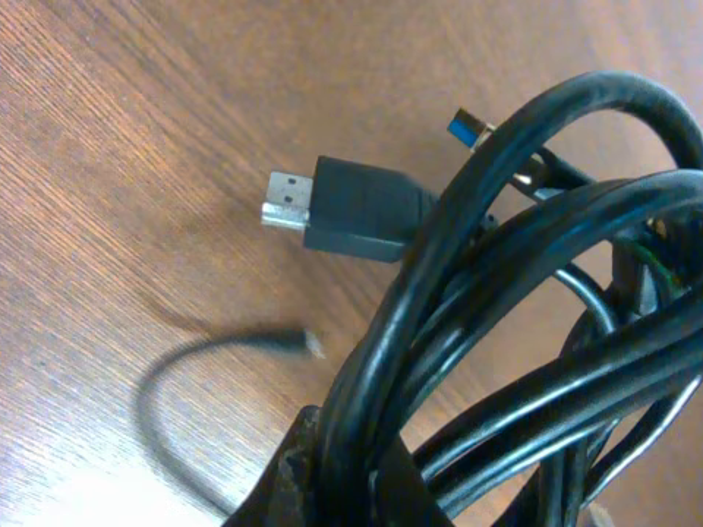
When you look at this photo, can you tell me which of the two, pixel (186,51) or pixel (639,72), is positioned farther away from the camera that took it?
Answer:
pixel (639,72)
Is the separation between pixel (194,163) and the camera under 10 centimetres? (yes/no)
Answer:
No.
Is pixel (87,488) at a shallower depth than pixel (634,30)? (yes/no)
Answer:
Yes.
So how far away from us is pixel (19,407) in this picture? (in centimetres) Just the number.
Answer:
23.5
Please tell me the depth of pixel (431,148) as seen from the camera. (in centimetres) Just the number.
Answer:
30.8
